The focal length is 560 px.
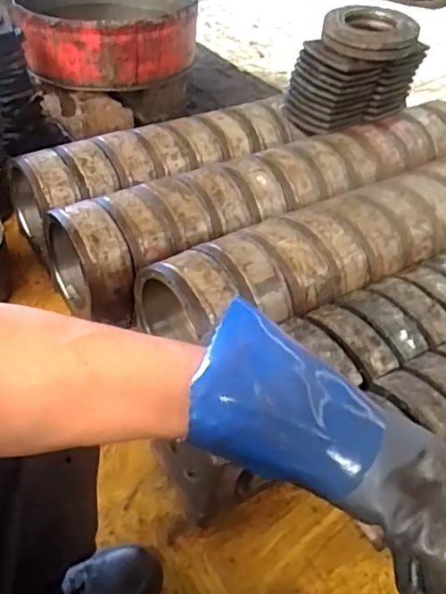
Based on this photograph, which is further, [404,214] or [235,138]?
[235,138]

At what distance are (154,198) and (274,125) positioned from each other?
1.478ft

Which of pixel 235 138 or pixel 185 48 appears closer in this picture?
pixel 235 138

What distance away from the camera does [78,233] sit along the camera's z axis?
96.8cm

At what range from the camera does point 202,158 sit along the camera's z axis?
4.222 feet

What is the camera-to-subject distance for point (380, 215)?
1.095 m

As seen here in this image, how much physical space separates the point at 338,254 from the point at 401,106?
596 millimetres

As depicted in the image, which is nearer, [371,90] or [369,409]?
[369,409]

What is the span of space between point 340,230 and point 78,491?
0.725 metres

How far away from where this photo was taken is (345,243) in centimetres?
102.8

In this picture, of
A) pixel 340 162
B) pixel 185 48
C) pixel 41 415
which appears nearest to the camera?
pixel 41 415

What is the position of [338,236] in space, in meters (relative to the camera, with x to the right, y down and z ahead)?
(0.203, -0.114, 1.028)

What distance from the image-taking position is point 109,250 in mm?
975

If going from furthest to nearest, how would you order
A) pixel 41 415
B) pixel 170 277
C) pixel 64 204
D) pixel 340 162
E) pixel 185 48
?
pixel 185 48, pixel 340 162, pixel 64 204, pixel 170 277, pixel 41 415

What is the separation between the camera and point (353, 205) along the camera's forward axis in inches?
43.39

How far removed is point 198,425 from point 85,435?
0.256 ft

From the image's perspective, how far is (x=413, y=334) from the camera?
0.967 metres

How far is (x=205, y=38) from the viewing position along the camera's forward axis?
2216 mm

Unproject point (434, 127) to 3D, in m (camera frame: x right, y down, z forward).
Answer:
(0.509, -0.419, 1.393)

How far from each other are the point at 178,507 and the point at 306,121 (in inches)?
36.37

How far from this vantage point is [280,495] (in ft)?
3.080

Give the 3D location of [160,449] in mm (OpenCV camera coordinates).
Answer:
(-104, 239, 912)

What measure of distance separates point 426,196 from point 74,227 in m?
0.694
